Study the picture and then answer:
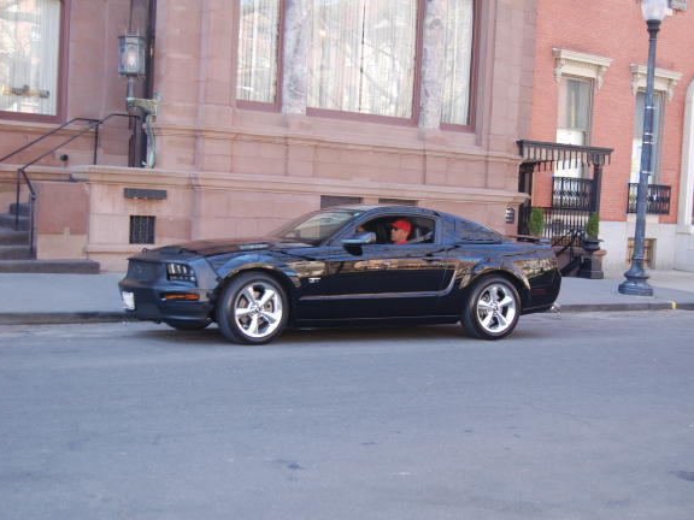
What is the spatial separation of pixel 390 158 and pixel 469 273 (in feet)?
25.2

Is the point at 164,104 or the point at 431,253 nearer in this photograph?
the point at 431,253

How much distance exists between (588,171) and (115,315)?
572 inches

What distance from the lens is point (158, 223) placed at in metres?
15.7

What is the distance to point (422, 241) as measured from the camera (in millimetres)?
10673

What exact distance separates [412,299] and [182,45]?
25.0ft

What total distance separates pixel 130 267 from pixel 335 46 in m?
9.07

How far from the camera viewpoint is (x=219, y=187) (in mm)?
15958

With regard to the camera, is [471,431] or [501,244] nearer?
[471,431]

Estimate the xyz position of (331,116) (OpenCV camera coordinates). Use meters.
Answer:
(-0.28, -2.68, 17.70)

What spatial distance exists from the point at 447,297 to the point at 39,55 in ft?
34.0

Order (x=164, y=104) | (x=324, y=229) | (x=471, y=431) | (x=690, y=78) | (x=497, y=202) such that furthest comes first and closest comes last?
(x=690, y=78)
(x=497, y=202)
(x=164, y=104)
(x=324, y=229)
(x=471, y=431)

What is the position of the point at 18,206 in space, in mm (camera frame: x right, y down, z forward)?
(-5287, -864, 15385)

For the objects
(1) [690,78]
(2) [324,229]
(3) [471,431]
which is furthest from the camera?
(1) [690,78]

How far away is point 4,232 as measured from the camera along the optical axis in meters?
14.9

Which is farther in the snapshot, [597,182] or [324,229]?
[597,182]

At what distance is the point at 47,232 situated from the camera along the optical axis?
14661 millimetres

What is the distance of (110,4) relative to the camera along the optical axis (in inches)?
684

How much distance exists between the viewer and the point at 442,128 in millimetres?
19107

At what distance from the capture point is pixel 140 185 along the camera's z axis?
15442 mm

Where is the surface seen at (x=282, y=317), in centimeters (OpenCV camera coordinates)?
(-65, 58, 962)

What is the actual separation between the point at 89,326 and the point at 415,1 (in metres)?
10.6

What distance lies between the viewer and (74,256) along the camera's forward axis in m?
14.9
